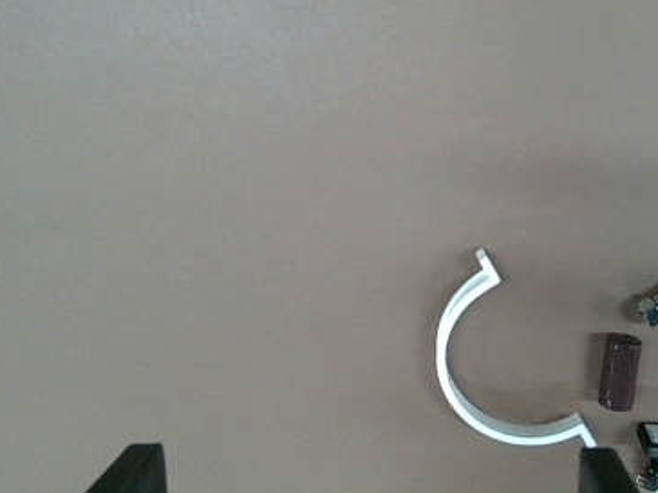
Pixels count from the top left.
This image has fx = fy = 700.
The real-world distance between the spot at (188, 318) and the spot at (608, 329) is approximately 36.6 cm.
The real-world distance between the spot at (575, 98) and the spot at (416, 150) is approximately 13.6 cm.
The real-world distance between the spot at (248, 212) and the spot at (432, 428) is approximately 25.3 cm.
